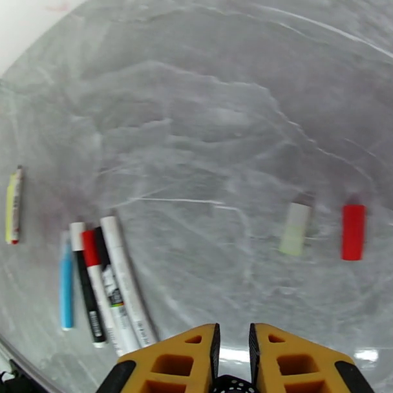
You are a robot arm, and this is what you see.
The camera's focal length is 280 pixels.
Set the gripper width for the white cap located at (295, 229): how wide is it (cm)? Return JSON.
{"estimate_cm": 1.7}
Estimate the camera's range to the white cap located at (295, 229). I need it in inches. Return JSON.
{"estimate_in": 7.8}
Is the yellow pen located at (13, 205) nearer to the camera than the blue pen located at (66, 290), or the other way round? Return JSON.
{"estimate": "blue pen"}
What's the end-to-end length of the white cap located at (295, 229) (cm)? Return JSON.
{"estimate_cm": 3.9}
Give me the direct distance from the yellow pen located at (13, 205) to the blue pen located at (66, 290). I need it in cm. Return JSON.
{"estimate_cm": 19.7}
